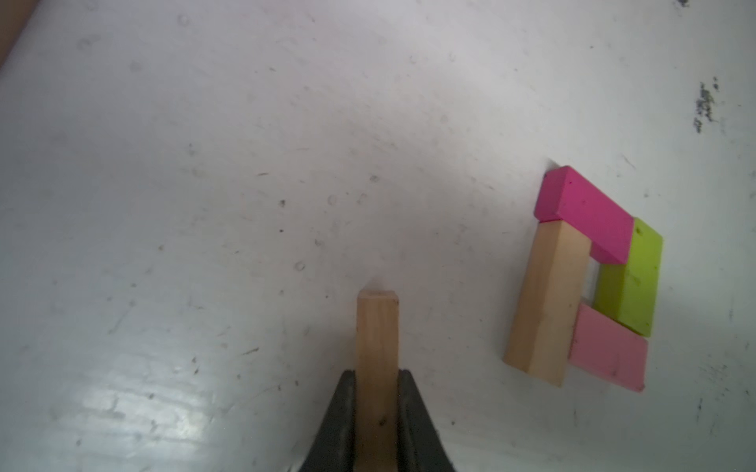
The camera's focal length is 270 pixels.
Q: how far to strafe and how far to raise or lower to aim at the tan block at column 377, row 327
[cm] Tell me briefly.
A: Go 0.0 cm left and 2.2 cm up.
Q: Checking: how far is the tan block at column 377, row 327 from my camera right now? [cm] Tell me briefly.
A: It's about 8.9 cm away.
